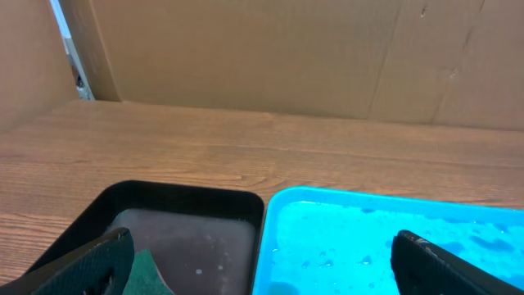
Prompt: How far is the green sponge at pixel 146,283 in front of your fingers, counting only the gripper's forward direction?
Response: approx. 76 millimeters

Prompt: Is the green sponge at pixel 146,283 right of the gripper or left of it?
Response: left

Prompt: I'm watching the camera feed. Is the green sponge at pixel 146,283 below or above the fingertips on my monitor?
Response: below

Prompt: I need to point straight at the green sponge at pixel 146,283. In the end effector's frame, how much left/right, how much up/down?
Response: left: 96 millimeters; down: 125 millimeters

